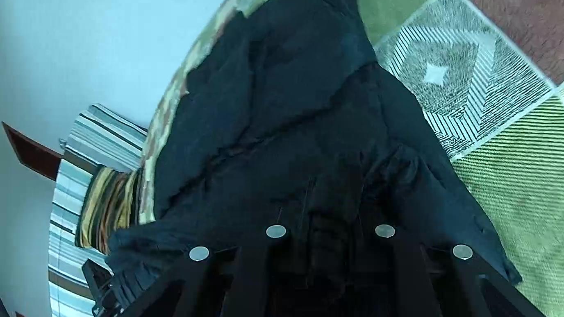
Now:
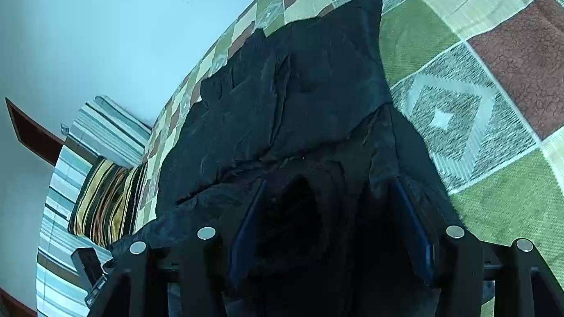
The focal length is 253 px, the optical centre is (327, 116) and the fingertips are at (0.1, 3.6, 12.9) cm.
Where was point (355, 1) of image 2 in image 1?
out of view
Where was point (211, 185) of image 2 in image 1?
[199, 178]
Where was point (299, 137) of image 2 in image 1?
[276, 114]
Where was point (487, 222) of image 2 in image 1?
[503, 192]
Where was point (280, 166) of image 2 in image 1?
[261, 148]
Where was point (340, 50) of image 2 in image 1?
[316, 14]
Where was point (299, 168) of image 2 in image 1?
[279, 148]
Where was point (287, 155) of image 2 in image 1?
[267, 135]
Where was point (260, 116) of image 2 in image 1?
[237, 98]
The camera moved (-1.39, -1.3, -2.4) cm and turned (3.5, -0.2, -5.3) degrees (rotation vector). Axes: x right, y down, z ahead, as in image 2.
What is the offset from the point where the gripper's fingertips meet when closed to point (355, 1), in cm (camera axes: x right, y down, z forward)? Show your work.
Same point in image 1: out of view, so can't triangulate
Depth ≈ 25.0 cm
Right of the camera ≈ 3.1 cm
Down from the camera ≈ -12.3 cm
From the fingertips = (right, down, depth) − fingertips = (3.1, -12.3, 25.0) − (0.1, 3.6, 12.9) = (3.0, -15.9, 12.1) cm
Would the fingertips close on that exact spot? no
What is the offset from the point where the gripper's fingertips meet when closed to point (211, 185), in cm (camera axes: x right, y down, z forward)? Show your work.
Same point in image 1: (199, 178)
Lens distortion: too large to triangulate
Depth ≈ 26.9 cm
Right of the camera ≈ -13.7 cm
Down from the camera ≈ 8.2 cm
From the fingertips = (right, down, depth) − fingertips = (-13.7, 8.2, 26.9) − (0.1, 3.6, 12.9) = (-13.8, 4.6, 14.0) cm
Would the fingertips close on that exact spot? no
